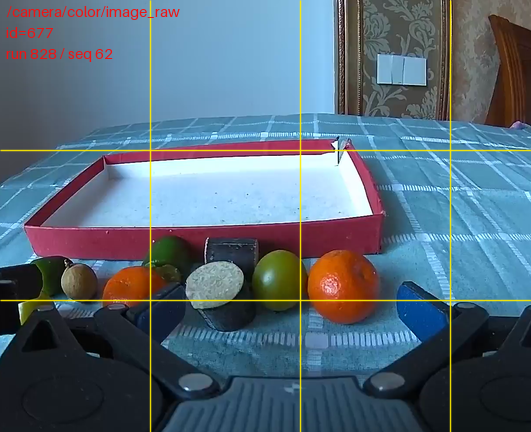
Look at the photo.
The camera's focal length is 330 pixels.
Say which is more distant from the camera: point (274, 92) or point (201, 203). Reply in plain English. Between point (274, 92) and point (201, 203), the more distant from the lens is point (274, 92).
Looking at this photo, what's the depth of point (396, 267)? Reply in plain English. Point (396, 267) lies at roughly 22.7 cm from the camera.
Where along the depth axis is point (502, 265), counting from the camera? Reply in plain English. Along the camera's viewing axis, point (502, 265) is 20.9 cm out.
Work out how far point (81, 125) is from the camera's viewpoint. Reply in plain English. The distance from the camera to point (81, 125) is 86.6 cm.
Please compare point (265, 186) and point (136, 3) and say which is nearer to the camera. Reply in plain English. Checking point (265, 186) against point (136, 3), the one with less depth is point (265, 186).
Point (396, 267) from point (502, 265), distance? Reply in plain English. The Euclidean distance from point (396, 267) to point (502, 265) measures 9.2 cm.
